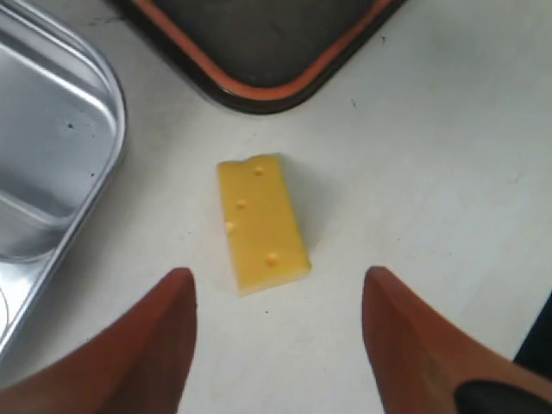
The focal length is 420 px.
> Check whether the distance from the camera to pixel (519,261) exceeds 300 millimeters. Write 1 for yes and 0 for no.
0
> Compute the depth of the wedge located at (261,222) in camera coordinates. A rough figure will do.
Approximately 192 millimeters.
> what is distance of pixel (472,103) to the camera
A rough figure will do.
245 millimeters.
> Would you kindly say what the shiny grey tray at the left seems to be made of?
Shiny metal
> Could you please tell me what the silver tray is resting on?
The silver tray is resting on a pale, whitish surface.
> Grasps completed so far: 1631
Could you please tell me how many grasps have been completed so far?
So far, 1631 grasps have been completed.
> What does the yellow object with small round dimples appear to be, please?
It looks like a piece of cheese, possibly a toy one.
